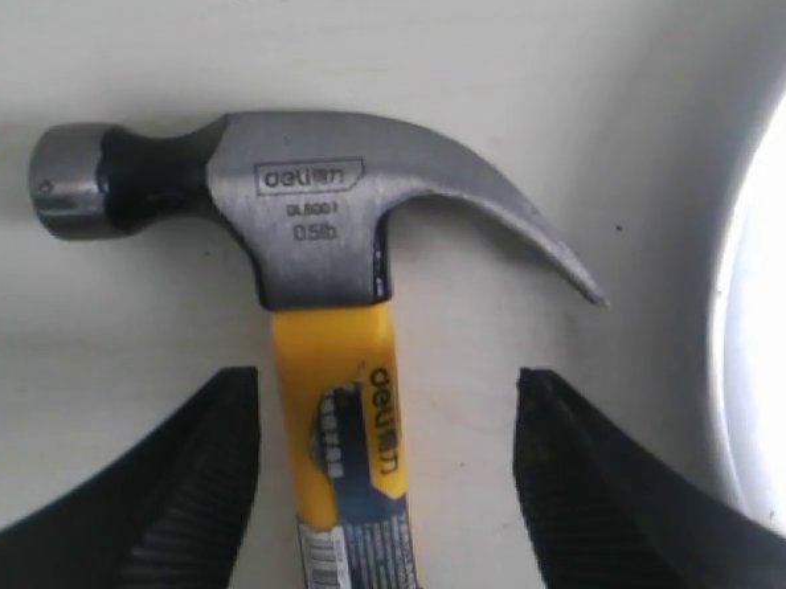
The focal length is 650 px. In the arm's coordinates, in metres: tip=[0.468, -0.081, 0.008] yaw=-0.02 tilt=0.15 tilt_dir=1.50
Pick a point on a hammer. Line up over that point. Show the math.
Hammer: pixel (310, 219)
Where the gripper would land: (393, 405)
Gap right in the image ≈ -0.015 m
Gap up in the image ≈ 0.037 m
Image right, in the arm's axes = (cos(yaw), sin(yaw)) = (cos(-0.02), sin(-0.02)) = (1.000, -0.020)
Image up, in the arm's axes = (-sin(yaw), cos(yaw)) = (0.020, 1.000)
Move = gap right × image right + gap up × image up = -0.015 × (1.000, -0.020) + 0.037 × (0.020, 1.000) = (-0.014, 0.037) m
New position = tip + move = (0.468, -0.081) + (-0.014, 0.037) = (0.454, -0.044) m
Length of the move = √((-0.014)² + 0.037²) = 0.040 m
Lined up before moving (within 0.02 m)? 0.040 ≥ 0.02, so no
